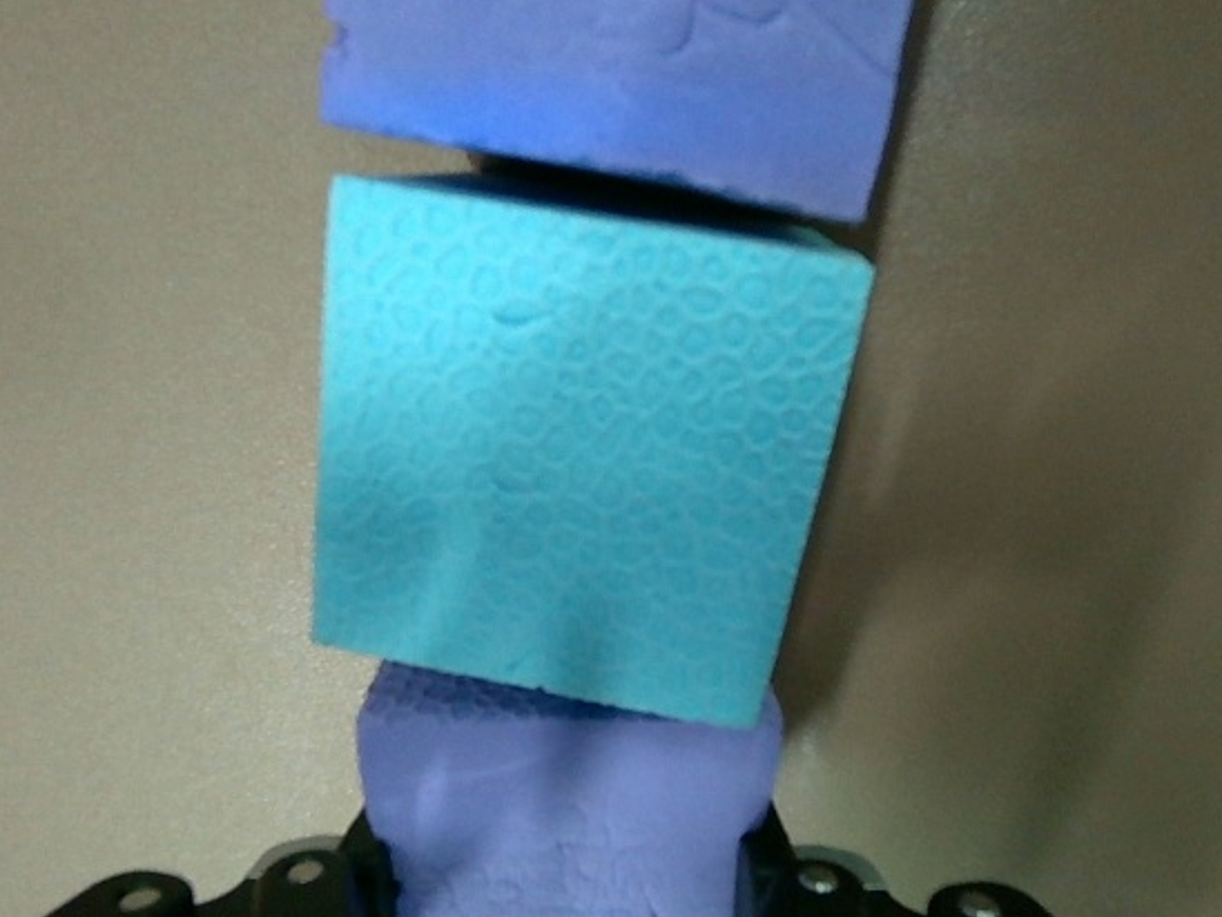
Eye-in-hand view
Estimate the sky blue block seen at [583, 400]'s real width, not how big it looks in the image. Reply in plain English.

I'd estimate 6.0 cm.

